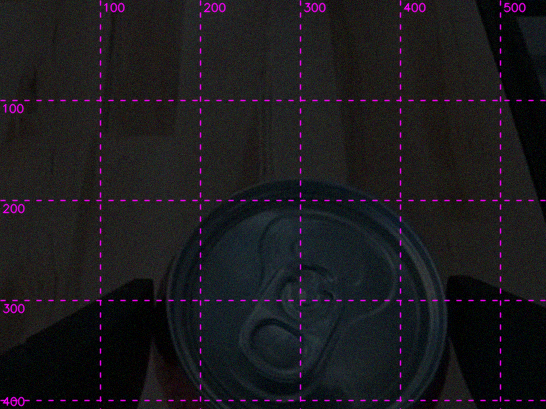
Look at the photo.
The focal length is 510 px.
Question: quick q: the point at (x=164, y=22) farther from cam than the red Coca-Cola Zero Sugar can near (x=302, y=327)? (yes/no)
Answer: Yes

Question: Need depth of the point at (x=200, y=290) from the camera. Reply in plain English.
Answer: Roughly 0.103 meters.

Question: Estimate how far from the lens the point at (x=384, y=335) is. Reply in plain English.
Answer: Close to 0.100 meters.

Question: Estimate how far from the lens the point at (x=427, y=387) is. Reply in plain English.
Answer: Estimated at 0.094 meters.

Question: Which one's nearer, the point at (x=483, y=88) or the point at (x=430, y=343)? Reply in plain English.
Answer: The point at (x=430, y=343) is nearer the lens.

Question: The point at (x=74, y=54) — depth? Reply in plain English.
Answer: I'd estimate 0.293 meters.

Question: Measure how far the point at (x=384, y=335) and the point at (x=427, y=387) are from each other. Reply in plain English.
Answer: My estimate is 0.012 meters.

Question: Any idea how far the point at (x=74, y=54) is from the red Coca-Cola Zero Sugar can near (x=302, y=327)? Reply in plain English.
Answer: Close to 0.254 meters.

